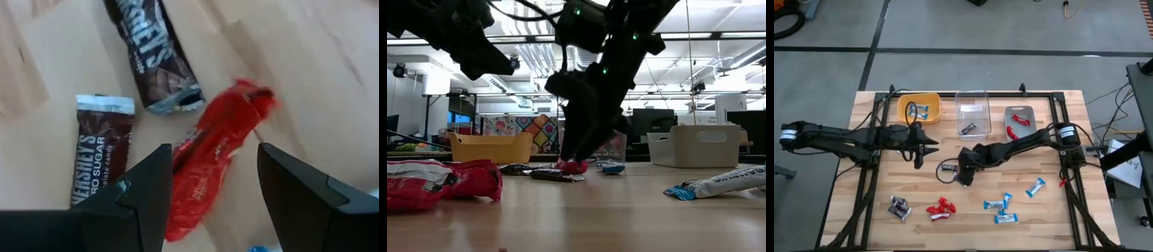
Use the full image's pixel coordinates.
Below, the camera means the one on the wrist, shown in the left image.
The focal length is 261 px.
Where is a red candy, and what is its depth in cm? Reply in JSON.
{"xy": [214, 159], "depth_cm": 11.1}
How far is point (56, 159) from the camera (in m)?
0.14
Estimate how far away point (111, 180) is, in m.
0.12
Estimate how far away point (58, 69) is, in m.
0.14
